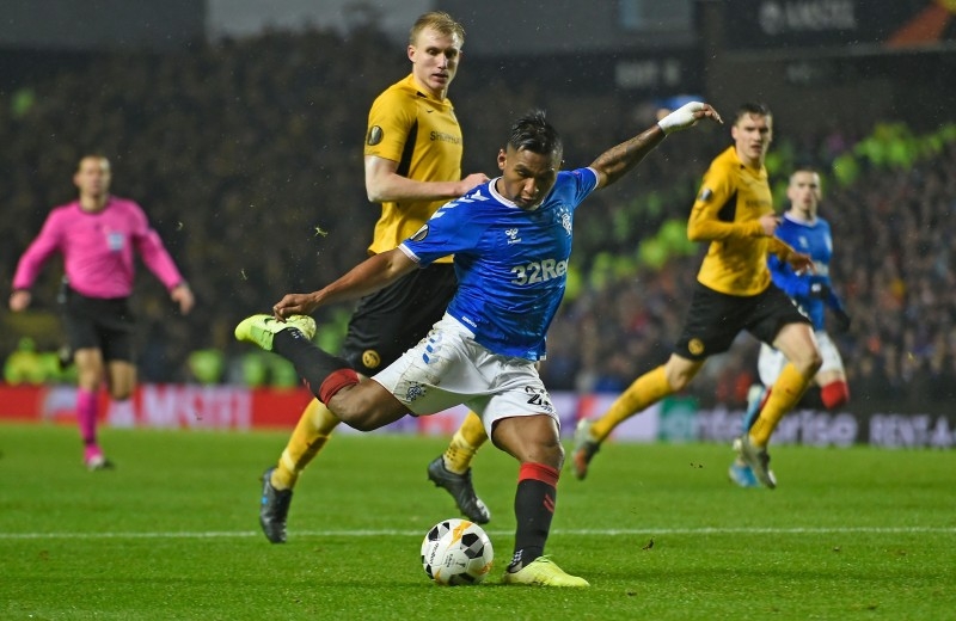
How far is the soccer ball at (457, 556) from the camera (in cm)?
1116.4
